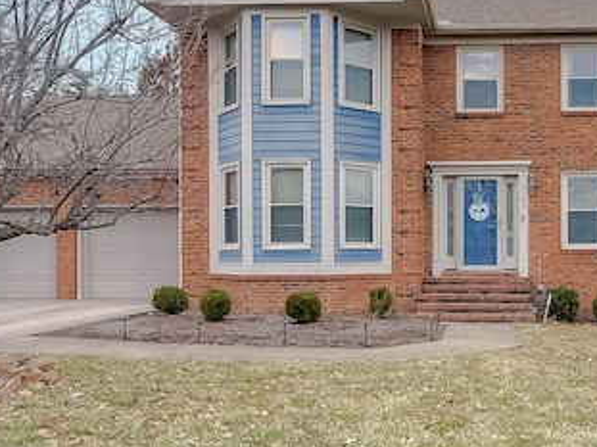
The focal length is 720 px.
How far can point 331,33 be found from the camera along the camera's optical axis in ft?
41.7

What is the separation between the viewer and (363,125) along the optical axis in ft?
43.1

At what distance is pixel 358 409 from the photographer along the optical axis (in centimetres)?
641

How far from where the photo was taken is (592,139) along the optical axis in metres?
14.0

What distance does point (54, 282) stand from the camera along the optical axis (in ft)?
59.4

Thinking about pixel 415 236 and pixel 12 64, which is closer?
pixel 12 64

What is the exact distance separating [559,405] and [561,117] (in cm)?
896

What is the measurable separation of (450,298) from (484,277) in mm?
1195

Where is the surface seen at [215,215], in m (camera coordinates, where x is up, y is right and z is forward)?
(0.15, -1.50, 13.72)

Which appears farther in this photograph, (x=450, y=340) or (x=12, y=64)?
(x=450, y=340)

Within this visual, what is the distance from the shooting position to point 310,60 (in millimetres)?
12696

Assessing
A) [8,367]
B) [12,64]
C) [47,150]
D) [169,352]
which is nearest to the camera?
[12,64]

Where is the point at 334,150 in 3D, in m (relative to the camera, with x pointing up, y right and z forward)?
(1.30, 0.66, 12.80)

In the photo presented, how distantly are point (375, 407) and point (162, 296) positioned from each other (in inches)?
290

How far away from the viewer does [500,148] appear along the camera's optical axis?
1426 centimetres

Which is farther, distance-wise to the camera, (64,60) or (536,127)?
(536,127)

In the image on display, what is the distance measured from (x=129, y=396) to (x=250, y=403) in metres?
1.21

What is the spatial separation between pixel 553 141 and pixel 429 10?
3.75m

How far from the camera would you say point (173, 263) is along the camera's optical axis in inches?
698

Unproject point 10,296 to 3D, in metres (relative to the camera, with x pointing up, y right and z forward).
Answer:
(-1.72, -6.83, 18.29)

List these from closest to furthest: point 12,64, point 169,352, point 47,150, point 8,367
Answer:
point 12,64 < point 8,367 < point 169,352 < point 47,150

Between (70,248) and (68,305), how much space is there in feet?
7.09

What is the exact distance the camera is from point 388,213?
1327 cm
